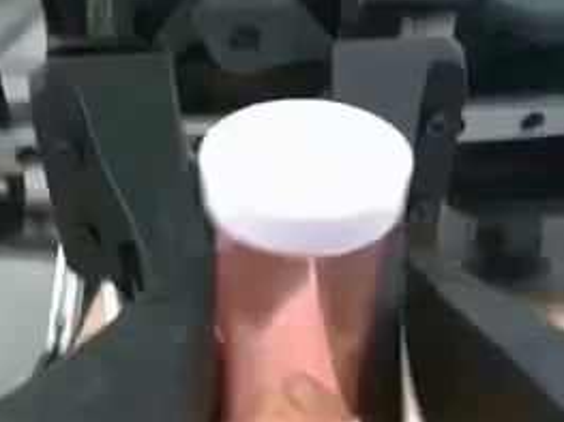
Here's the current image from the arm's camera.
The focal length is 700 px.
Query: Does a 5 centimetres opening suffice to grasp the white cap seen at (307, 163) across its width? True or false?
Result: true
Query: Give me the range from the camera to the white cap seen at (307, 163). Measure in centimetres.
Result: Estimated at 9.1 centimetres.
